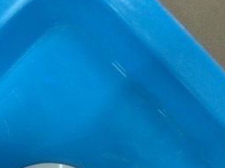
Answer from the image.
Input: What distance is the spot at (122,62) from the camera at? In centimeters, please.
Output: 14.8 centimeters
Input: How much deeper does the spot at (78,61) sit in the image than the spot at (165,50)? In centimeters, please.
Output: 2.4 centimeters
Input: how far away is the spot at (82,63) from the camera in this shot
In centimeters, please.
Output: 14.9 centimeters
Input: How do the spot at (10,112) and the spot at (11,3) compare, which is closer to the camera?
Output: the spot at (11,3)
